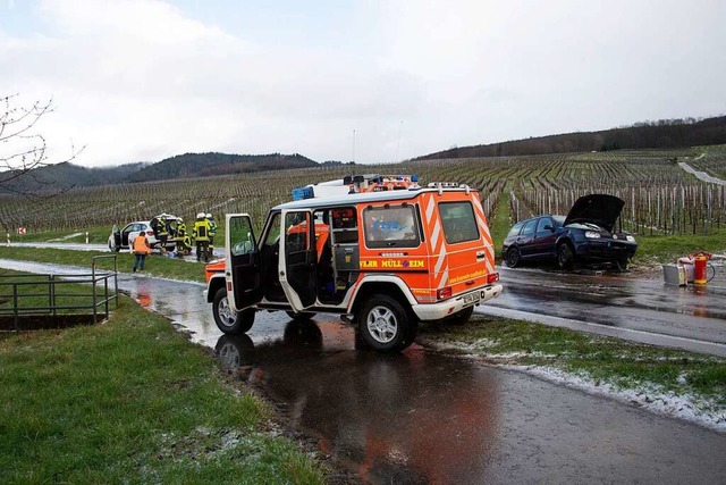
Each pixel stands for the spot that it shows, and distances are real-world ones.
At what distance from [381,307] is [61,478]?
4.29 meters

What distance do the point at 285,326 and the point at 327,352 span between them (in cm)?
212

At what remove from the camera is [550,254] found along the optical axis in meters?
16.1

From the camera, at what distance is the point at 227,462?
455cm

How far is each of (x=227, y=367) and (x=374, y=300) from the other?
220cm

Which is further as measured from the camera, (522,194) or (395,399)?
(522,194)

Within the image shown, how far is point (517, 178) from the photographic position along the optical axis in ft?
195

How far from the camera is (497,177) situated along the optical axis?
2414 inches

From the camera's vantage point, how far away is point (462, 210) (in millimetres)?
8258

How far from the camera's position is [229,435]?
5.16 metres

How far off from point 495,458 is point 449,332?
4.18 meters

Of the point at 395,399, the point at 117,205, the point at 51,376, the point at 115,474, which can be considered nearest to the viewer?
the point at 115,474

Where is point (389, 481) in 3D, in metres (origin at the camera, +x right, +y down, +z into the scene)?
(0.20, 1.77, 4.23)

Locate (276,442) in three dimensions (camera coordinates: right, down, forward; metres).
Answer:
(-0.75, 1.72, 4.89)

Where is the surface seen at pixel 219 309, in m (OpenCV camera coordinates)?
(-2.46, 1.15, 9.77)

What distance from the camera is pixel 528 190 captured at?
153 feet

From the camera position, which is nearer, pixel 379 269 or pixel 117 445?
pixel 117 445

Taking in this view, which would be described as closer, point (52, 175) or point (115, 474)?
point (115, 474)

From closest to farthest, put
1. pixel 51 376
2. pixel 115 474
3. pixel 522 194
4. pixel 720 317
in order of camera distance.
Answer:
pixel 115 474 → pixel 51 376 → pixel 720 317 → pixel 522 194

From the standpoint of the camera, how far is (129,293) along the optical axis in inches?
614

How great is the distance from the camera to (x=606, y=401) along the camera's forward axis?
5.43 meters

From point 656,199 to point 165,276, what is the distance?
2492 centimetres

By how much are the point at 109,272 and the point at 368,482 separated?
18.7 metres
